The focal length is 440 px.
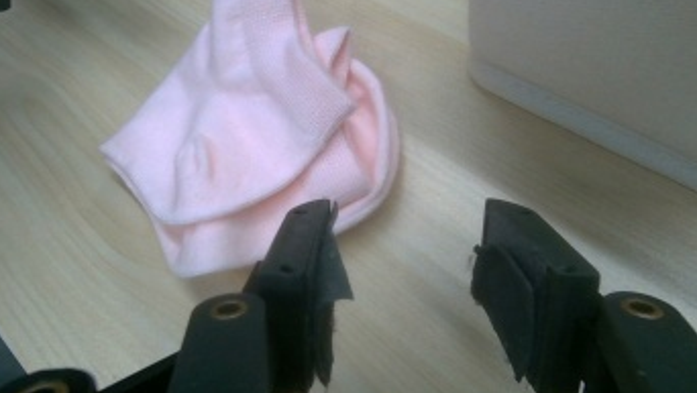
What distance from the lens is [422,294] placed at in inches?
5.26

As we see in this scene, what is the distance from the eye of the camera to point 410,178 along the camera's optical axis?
0.491ft

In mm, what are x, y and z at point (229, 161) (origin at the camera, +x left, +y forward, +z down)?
(37, 142, -11)

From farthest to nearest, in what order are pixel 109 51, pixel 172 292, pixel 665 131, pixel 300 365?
pixel 109 51, pixel 172 292, pixel 665 131, pixel 300 365

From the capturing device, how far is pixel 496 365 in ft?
0.397

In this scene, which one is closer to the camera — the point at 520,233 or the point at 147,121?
the point at 520,233

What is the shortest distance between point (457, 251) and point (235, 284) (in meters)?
0.071

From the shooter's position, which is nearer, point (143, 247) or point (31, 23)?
point (143, 247)

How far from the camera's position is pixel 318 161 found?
14.1cm

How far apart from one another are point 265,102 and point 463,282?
8.6 centimetres

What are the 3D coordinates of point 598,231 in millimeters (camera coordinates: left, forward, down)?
(-75, 129, 10)

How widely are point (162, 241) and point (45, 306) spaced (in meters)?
0.056

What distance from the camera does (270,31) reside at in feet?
0.495

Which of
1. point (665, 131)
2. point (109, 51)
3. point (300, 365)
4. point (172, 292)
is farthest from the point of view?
point (109, 51)

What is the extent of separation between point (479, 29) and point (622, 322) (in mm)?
105

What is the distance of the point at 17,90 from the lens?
0.211m

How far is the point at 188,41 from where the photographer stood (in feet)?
0.654

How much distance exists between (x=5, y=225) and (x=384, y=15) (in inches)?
6.85

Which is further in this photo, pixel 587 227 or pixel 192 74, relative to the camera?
pixel 192 74

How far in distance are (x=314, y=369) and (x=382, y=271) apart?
7.0cm

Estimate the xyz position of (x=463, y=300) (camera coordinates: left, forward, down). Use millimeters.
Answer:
(-34, 130, 31)

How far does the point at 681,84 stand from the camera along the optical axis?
0.337 ft

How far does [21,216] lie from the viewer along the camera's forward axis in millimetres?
182
